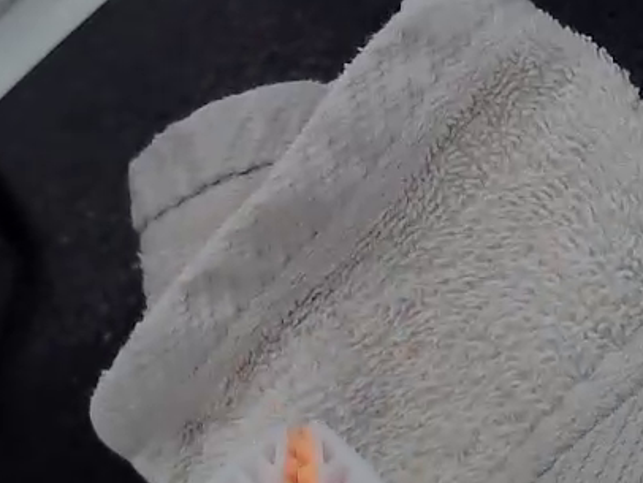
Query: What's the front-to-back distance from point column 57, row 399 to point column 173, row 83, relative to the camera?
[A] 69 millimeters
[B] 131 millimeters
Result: A
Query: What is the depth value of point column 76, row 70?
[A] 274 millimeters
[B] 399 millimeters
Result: B
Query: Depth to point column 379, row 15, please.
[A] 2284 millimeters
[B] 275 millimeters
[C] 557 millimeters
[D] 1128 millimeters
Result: B
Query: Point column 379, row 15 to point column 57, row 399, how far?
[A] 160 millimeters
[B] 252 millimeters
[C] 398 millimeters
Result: A
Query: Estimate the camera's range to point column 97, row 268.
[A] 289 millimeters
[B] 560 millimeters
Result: A
